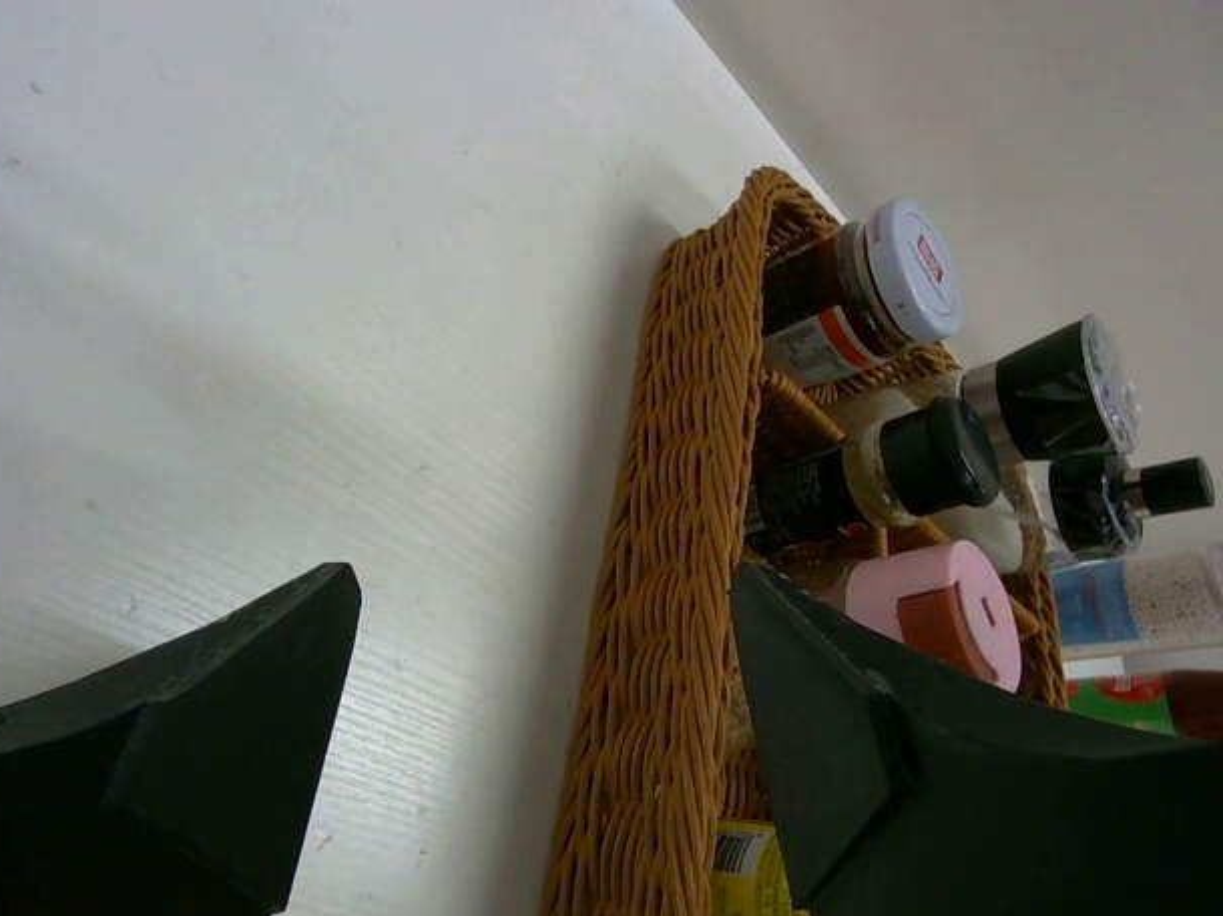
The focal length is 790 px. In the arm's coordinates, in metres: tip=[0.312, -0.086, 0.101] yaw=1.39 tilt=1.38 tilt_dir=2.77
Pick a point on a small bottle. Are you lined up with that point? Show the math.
Small bottle: at (868, 292)
Going straight down, the gripper lands at: (315, 655)
Error right in the image ≈ 0.165 m
Error up in the image ≈ 0.153 m
Image right, in the arm's axes = (cos(yaw), sin(yaw)) = (cos(1.39), sin(1.39)) = (0.180, 0.984)
Image up, in the arm's axes = (-sin(yaw), cos(yaw)) = (-0.984, 0.180)
Move = error right × image right + error up × image up = 0.165 × (0.180, 0.984) + 0.153 × (-0.984, 0.180) = (-0.121, 0.190) m
Goal = tip + move = (0.312, -0.086) + (-0.121, 0.190) = (0.191, 0.104) m
Length of the move = √((-0.121)² + 0.190²) = 0.225 m
Lined up (within 0.02 m)? 0.225 ≥ 0.02, so no
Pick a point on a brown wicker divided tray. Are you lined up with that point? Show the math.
Brown wicker divided tray: at (653, 772)
Going straight down, the gripper lands at: (315, 655)
Error right in the image ≈ 0.084 m
Error up in the image ≈ -0.027 m
Image right, in the arm's axes = (cos(yaw), sin(yaw)) = (cos(1.39), sin(1.39)) = (0.180, 0.984)
Image up, in the arm's axes = (-sin(yaw), cos(yaw)) = (-0.984, 0.180)
Move = error right × image right + error up × image up = 0.084 × (0.180, 0.984) + (-0.027) × (-0.984, 0.180) = (0.042, 0.078) m
Goal = tip + move = (0.312, -0.086) + (0.042, 0.078) = (0.354, -0.008) m
Length of the move = √(0.042² + 0.078²) = 0.089 m
Lined up (within 0.02 m)? 0.089 ≥ 0.02, so no
